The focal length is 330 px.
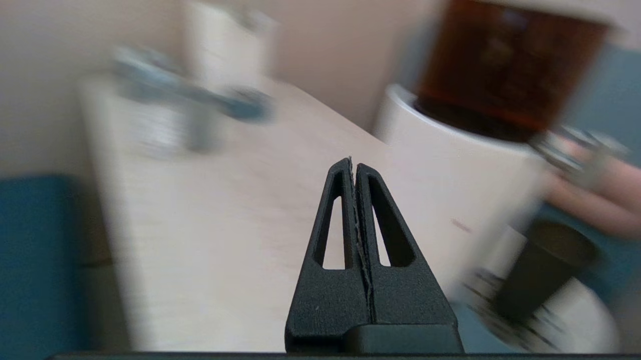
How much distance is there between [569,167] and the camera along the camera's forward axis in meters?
0.34

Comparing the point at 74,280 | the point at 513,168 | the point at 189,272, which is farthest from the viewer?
the point at 74,280

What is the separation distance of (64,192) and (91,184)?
17.6 cm

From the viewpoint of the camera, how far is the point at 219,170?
679 millimetres

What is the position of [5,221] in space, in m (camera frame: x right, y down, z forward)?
(-0.863, 0.112, 0.879)

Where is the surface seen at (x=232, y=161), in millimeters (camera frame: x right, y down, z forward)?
(-197, -44, 720)

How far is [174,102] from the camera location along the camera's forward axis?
66.7cm

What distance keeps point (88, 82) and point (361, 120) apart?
112.0 cm

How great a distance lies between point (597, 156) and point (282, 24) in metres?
1.10

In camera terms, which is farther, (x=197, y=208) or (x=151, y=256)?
(x=197, y=208)

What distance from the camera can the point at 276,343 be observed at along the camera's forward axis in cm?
36.7

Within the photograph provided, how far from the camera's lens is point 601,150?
31.6 cm

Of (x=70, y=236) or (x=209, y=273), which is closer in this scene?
(x=209, y=273)

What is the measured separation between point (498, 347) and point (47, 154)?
4.398 ft

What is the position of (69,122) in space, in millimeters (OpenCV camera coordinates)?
(-820, -191, 1048)

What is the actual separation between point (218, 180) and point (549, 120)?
54.3 centimetres

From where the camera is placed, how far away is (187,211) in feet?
1.79

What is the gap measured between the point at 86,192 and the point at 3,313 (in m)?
0.61

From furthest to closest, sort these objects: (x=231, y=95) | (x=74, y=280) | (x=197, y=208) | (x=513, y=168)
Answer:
(x=231, y=95) > (x=74, y=280) > (x=197, y=208) > (x=513, y=168)

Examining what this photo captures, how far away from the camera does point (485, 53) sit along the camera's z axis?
33.7cm

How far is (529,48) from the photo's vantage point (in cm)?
32.0

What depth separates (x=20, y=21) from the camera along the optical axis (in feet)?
2.83

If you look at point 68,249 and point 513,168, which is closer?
point 513,168
